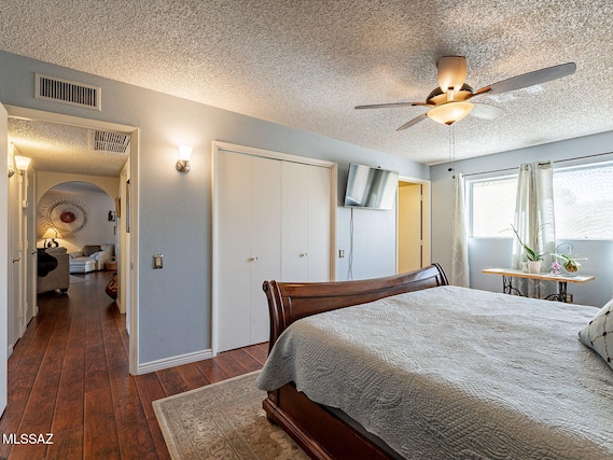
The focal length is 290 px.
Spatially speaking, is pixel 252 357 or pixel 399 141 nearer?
pixel 252 357

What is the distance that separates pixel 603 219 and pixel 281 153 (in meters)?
3.90

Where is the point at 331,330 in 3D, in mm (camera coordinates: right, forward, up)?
(125, 1487, -509)

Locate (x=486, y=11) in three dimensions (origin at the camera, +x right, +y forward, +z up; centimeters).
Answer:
(97, 159, 118)

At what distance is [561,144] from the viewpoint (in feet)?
12.3

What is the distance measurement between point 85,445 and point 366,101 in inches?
125

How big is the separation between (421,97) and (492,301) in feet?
5.87

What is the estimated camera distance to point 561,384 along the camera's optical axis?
3.29 feet

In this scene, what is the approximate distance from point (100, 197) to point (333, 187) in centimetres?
863

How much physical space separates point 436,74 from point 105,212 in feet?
33.5

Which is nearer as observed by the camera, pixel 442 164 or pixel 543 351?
pixel 543 351

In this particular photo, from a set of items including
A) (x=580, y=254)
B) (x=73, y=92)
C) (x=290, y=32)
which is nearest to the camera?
(x=290, y=32)

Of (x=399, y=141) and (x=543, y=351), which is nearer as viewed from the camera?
(x=543, y=351)

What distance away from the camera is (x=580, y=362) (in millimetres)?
1165

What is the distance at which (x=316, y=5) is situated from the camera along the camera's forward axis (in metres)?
1.56

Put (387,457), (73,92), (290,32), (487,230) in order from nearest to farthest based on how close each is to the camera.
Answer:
(387,457) < (290,32) < (73,92) < (487,230)

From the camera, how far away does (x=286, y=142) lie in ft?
11.0

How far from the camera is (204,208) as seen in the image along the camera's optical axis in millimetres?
2803

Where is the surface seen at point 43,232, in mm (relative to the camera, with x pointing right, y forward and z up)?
(-7387, 8149, -60)

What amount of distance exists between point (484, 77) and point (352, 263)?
8.28ft

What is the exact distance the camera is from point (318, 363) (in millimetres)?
1400

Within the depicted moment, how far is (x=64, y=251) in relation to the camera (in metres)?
5.65

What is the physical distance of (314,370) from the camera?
141 centimetres
